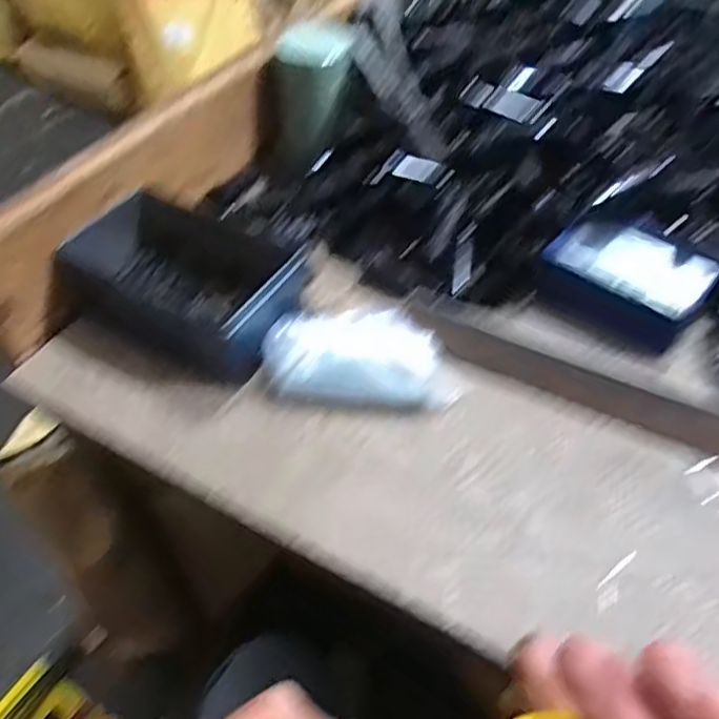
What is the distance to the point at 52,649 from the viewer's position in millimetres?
1059

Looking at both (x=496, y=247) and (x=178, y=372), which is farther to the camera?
(x=496, y=247)

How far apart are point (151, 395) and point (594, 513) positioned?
11.65 inches

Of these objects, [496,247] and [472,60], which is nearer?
[496,247]

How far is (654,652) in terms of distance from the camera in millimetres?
140

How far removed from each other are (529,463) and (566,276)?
16.3 cm

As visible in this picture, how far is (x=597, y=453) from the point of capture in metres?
0.413

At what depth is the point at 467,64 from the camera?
0.544m

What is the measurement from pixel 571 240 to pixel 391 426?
0.209 metres

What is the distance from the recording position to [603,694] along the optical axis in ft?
0.464

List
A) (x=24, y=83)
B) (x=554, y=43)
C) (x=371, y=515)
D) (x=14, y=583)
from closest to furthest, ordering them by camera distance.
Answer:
1. (x=371, y=515)
2. (x=554, y=43)
3. (x=14, y=583)
4. (x=24, y=83)

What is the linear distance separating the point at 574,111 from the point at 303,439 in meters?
0.339

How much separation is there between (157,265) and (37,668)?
877mm

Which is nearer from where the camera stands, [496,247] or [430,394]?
[430,394]

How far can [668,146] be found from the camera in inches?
19.53

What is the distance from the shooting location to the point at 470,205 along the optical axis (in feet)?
1.664

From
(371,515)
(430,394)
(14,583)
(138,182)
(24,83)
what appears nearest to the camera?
(371,515)

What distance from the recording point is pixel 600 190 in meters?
0.493

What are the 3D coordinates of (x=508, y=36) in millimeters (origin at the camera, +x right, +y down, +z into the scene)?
(129, -281, 555)

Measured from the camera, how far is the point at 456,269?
1.618 feet

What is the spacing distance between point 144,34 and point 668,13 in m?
1.610

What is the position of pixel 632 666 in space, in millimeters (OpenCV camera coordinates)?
(61, 68, 142)

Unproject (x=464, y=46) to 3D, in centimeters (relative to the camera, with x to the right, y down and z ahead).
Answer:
(9.1, -27.2, 55.4)
